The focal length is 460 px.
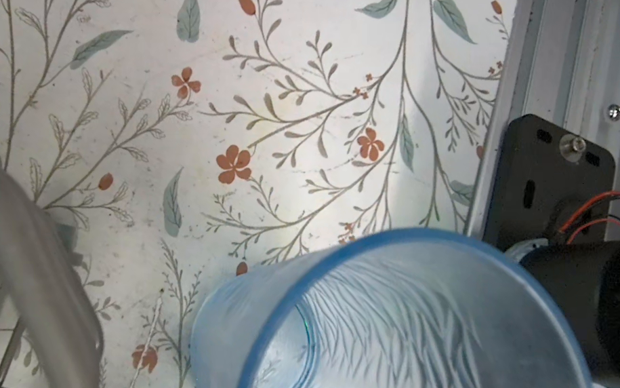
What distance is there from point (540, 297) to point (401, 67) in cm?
18.8

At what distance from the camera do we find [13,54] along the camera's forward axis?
19.9cm

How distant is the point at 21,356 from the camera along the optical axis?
18.2 cm

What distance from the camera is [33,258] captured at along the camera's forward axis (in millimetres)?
59

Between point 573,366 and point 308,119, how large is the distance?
0.549ft

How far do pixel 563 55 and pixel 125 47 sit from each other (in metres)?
0.27

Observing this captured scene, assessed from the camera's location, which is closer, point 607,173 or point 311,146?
point 311,146

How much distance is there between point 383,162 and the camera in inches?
10.35

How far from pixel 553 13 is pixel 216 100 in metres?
0.23

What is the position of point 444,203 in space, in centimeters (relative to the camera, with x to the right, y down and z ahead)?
(7.2, 0.6, 27.3)

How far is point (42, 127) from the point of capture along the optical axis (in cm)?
19.9

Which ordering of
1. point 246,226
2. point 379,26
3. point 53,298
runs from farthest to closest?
point 379,26 > point 246,226 > point 53,298

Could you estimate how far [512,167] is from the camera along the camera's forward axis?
11.14 inches

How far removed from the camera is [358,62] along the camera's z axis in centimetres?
26.7

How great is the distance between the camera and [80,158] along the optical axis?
204 mm

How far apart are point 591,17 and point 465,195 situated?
0.15m

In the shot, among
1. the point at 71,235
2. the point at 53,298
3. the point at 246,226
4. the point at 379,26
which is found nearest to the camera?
the point at 53,298

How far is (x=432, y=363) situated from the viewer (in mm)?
142

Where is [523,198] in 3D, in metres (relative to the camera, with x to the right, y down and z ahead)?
(0.117, 0.003, 0.286)

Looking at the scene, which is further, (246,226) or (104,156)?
(246,226)

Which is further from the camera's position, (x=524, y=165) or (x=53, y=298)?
(x=524, y=165)

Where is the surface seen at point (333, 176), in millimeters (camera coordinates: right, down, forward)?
(10, -8, 251)

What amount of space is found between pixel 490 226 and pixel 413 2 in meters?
0.13
